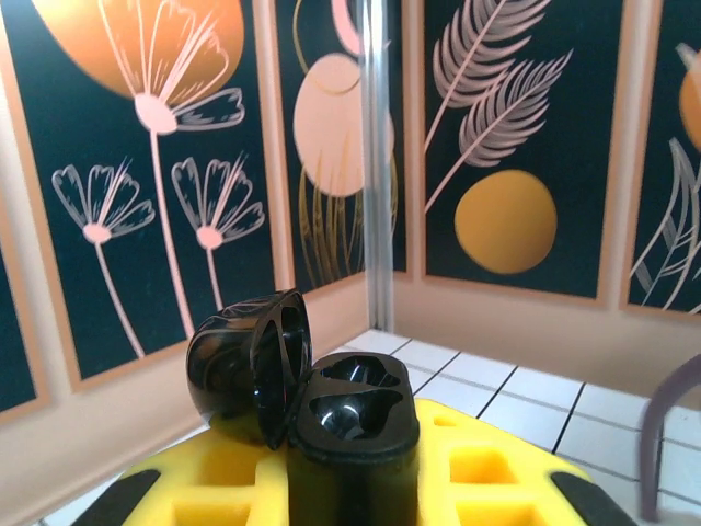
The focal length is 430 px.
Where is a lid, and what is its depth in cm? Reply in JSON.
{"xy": [249, 353], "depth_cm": 6.7}
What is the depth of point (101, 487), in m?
0.485
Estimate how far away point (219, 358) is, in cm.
6.8
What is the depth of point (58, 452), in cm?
48.1
